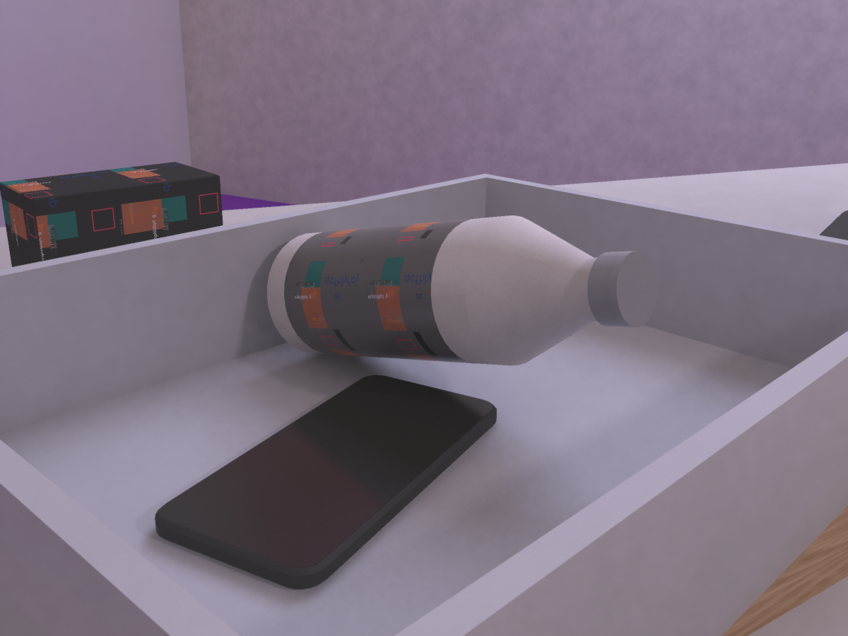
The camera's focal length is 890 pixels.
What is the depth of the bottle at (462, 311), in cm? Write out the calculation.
Real size: about 6.3 cm
Edges: (462, 220), (462, 362)
Size in the image = 362 - 220 = 142 px
Depth = focal length * real size / size in the image = 890 * 6.3 / 142 = 39.5 cm
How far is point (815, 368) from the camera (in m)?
0.295
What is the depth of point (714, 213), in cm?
83.6
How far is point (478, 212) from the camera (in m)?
0.599
